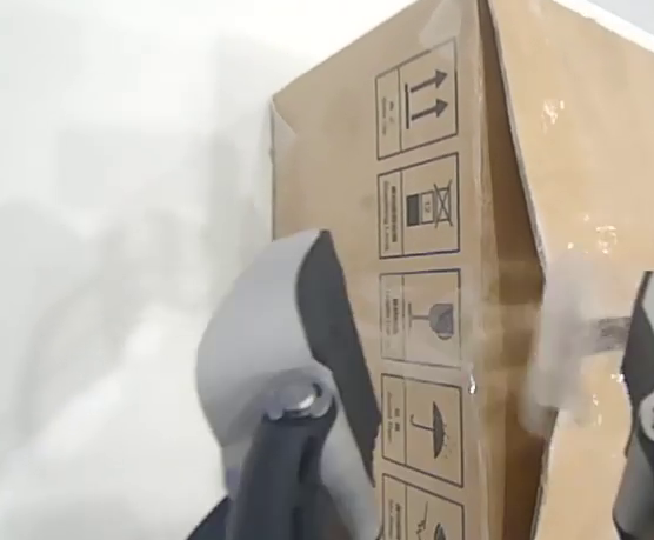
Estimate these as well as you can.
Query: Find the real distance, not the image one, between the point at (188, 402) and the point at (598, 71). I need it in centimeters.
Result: About 23.6 centimeters, straight-line.
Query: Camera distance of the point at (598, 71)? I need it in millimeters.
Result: Roughly 192 millimeters from the viewpoint.
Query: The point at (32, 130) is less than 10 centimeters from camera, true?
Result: No.
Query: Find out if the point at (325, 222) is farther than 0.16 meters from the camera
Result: Yes.
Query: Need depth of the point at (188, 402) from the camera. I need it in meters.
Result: It's roughly 0.293 meters from the lens.
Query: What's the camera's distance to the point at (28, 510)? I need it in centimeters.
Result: Maybe 26.4 centimeters.
